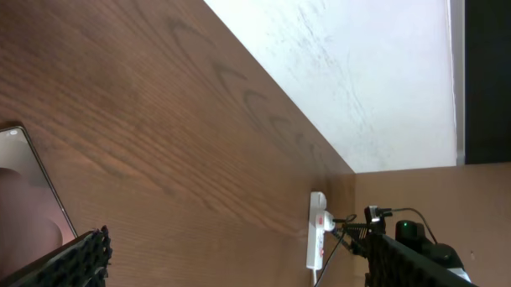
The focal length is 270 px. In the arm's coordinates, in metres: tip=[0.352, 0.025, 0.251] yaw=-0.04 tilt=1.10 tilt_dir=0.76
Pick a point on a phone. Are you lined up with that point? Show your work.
Phone: pixel (23, 226)
Going straight down, the gripper lands at: (12, 227)
Offset right in the picture: about 0.008 m
Offset up in the picture: about 0.000 m
Picture right, in the arm's axes = (cos(yaw), sin(yaw)) = (cos(-0.04), sin(-0.04)) = (0.999, -0.040)
Picture up, in the arm's axes = (-sin(yaw), cos(yaw)) = (0.040, 0.999)
Move = offset right * picture right + offset up * picture up = 0.008 * (0.999, -0.040) + 0.000 * (0.040, 0.999) = (0.008, 0.000) m
Target = tip + move = (0.352, 0.025) + (0.008, 0.000) = (0.360, 0.025) m
Length of the move = sqrt(0.008^2 + 0.000^2) = 0.008 m
Lined up (within 0.02 m)? 0.008 < 0.02, so yes
